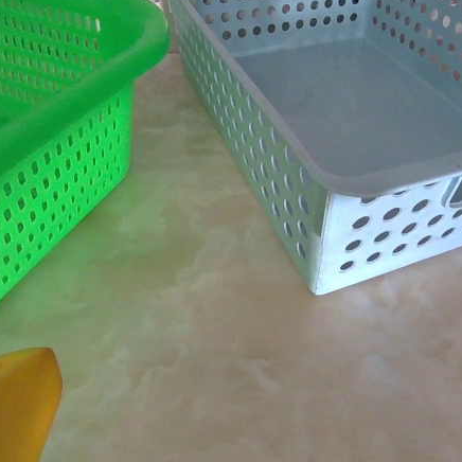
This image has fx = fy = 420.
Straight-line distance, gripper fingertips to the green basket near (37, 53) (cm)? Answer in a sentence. The fingertips are 27.7 centimeters from the green basket near (37, 53).
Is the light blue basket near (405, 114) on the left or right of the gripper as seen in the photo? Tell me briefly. Easy: right.
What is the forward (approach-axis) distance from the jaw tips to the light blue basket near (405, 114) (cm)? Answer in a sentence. That'd be 25.2 centimeters.
